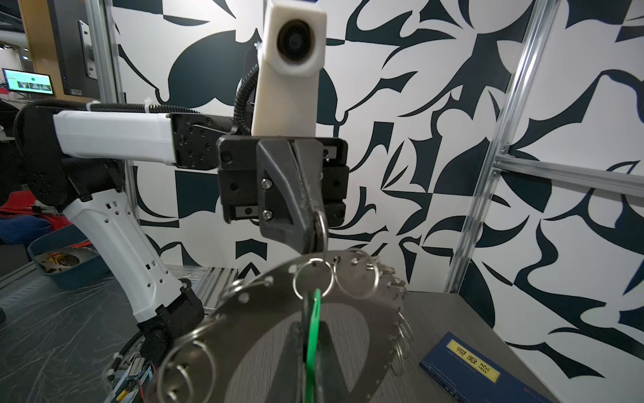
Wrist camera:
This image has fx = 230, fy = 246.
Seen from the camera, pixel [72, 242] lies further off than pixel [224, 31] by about 16.4 centimetres.
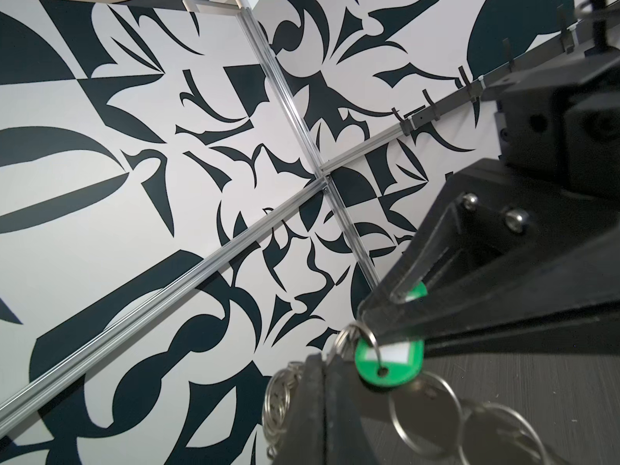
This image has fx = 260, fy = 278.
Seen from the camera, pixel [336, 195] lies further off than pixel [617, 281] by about 81.9 centimetres.
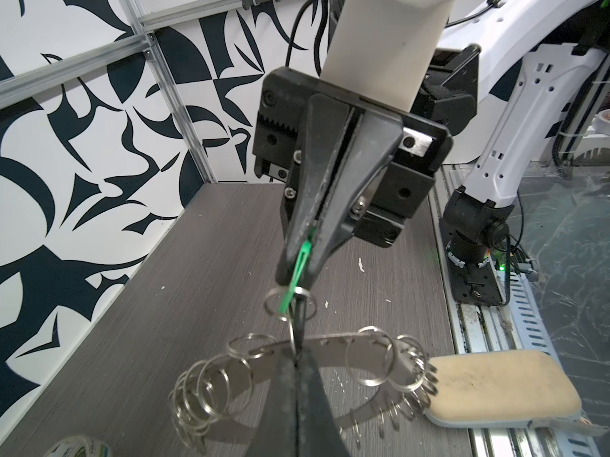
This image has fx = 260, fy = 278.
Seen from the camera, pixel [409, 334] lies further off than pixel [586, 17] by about 16.9 centimetres.
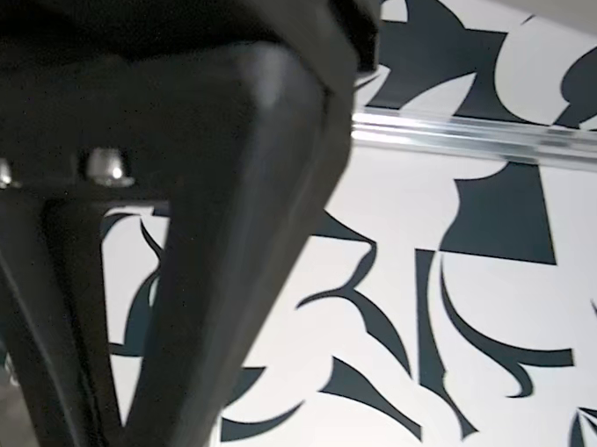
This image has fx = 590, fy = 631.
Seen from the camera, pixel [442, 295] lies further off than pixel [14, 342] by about 66.5 centimetres.
